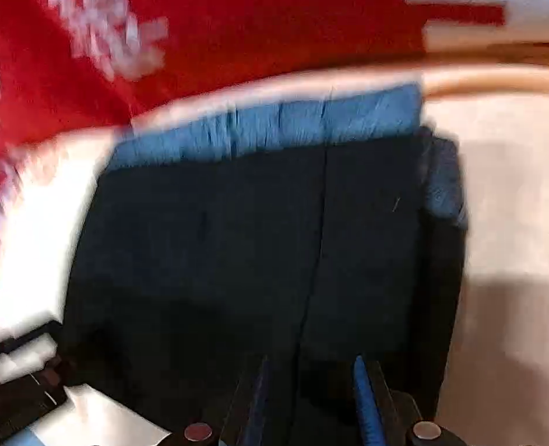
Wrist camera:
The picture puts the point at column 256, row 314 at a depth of 17 centimetres.
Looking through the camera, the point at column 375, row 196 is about 15 centimetres away.
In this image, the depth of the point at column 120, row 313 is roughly 22 centimetres.
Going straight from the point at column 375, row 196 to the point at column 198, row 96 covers 26 centimetres.
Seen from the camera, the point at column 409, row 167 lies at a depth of 15 centimetres.
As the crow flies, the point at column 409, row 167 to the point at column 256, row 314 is 10 centimetres.
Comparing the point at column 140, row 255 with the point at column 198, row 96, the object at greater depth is the point at column 198, row 96.
